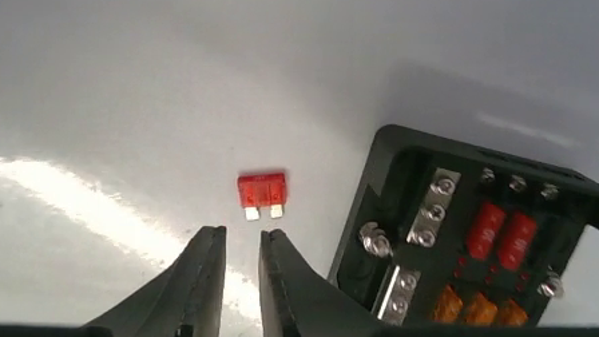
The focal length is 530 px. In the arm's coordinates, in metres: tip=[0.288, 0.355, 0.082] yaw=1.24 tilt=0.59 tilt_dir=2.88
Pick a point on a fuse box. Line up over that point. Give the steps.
Fuse box: at (463, 233)
Spot straight below the gripper: (245, 176)
Gap right in the picture ≈ 0.080 m
Gap up in the picture ≈ -0.015 m
Picture right, in the arm's axes = (cos(yaw), sin(yaw)) = (cos(1.24), sin(1.24)) = (0.325, 0.946)
Picture up, in the arm's axes = (-sin(yaw), cos(yaw)) = (-0.946, 0.325)
Move = gap right · picture right + gap up · picture up = 0.080 · (0.325, 0.946) + (-0.015) · (-0.946, 0.325) = (0.040, 0.071) m
New position = tip + move = (0.288, 0.355) + (0.040, 0.071) = (0.328, 0.426) m
Distance to move = √(0.040² + 0.071²) = 0.081 m
Already lined up (within 0.02 m)? 0.081 ≥ 0.02, so no
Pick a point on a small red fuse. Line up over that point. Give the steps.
Small red fuse: at (261, 191)
Spot straight below the gripper: (245, 176)
Gap right in the picture ≈ 0.007 m
Gap up in the picture ≈ -0.007 m
Picture right, in the arm's axes = (cos(yaw), sin(yaw)) = (cos(1.24), sin(1.24)) = (0.325, 0.946)
Picture up, in the arm's axes = (-sin(yaw), cos(yaw)) = (-0.946, 0.325)
Move = gap right · picture right + gap up · picture up = 0.007 · (0.325, 0.946) + (-0.007) · (-0.946, 0.325) = (0.009, 0.004) m
New position = tip + move = (0.288, 0.355) + (0.009, 0.004) = (0.297, 0.359) m
Distance to move = √(0.009² + 0.004²) = 0.010 m
Already lined up (within 0.02 m)? 0.010 < 0.02, so yes
